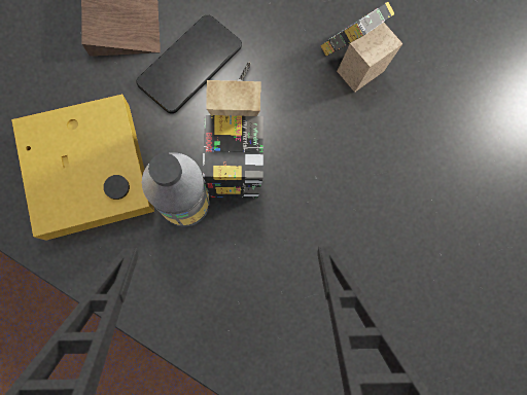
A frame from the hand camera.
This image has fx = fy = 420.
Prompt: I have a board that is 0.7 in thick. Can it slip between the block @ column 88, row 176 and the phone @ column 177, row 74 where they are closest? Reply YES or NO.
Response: YES

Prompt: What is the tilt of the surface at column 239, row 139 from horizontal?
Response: 0°

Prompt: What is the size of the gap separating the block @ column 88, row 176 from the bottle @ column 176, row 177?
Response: 0.4 in

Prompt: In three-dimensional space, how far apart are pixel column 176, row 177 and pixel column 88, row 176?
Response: 7.4 in

